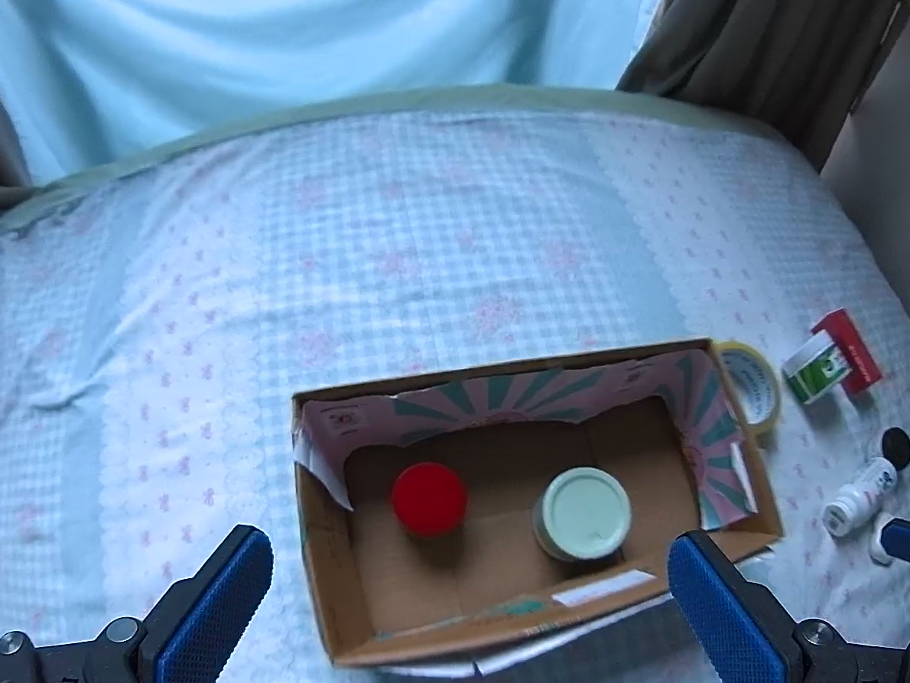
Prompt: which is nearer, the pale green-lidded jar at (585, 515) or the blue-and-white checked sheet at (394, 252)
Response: The pale green-lidded jar

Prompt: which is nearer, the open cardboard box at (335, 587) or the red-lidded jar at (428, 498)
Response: The open cardboard box

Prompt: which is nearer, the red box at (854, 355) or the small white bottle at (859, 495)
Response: The small white bottle

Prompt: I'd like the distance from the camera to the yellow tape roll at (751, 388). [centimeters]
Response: 42.8 cm

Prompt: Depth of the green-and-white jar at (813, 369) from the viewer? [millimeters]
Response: 400 mm

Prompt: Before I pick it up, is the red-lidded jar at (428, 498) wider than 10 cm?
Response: No

